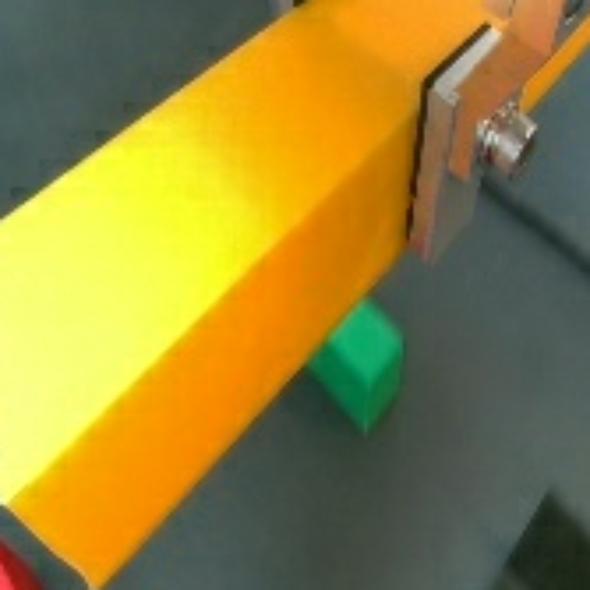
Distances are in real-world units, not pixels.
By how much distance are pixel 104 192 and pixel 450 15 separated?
8.9 cm

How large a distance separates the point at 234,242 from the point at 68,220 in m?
0.033

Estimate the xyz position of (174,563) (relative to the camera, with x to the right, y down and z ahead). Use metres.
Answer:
(-0.065, 0.110, 0.311)

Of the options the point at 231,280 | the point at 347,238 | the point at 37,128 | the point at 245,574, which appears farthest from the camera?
the point at 37,128

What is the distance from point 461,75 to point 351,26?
0.108 feet

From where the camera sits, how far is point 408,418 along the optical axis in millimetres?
340

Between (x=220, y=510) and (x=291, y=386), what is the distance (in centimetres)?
7.1

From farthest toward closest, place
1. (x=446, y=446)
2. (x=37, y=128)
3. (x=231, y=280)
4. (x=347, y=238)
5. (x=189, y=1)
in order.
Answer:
(x=189, y=1), (x=37, y=128), (x=446, y=446), (x=347, y=238), (x=231, y=280)

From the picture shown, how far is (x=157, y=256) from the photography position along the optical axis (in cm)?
10.4

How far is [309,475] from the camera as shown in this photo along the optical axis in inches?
12.92

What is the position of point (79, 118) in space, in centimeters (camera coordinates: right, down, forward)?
(-14.0, -8.7, 37.0)

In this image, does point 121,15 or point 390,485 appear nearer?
point 390,485

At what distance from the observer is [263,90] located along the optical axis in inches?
4.93

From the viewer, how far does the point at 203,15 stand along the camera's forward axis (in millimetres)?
408

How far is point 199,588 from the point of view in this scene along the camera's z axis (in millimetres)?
304

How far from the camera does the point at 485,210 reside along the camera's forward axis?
41.1 cm

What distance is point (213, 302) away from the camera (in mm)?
98

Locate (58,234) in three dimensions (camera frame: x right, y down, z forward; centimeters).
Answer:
(-4.5, -0.9, 10.8)

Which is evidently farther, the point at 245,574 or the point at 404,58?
the point at 245,574

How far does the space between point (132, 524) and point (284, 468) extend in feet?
0.739

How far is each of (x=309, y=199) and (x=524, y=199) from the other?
346mm

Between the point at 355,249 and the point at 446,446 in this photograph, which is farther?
the point at 446,446

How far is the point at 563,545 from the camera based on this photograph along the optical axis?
0.887 ft
